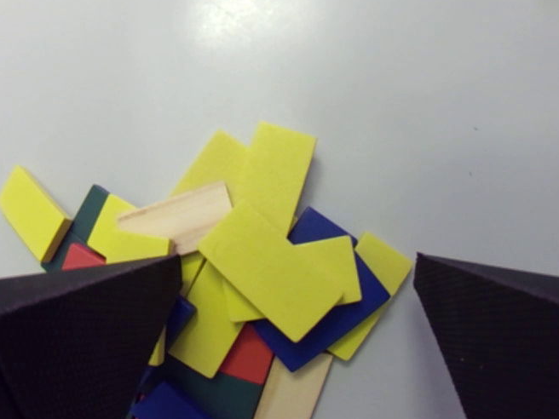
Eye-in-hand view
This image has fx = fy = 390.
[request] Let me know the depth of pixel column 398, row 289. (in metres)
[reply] Roughly 0.134 m
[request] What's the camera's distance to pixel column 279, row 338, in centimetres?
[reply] Roughly 12.2 cm
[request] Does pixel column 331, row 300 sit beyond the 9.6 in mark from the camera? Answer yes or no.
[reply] No
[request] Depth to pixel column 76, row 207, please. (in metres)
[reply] Roughly 0.142 m
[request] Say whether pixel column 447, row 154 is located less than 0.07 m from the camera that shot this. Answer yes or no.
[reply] No
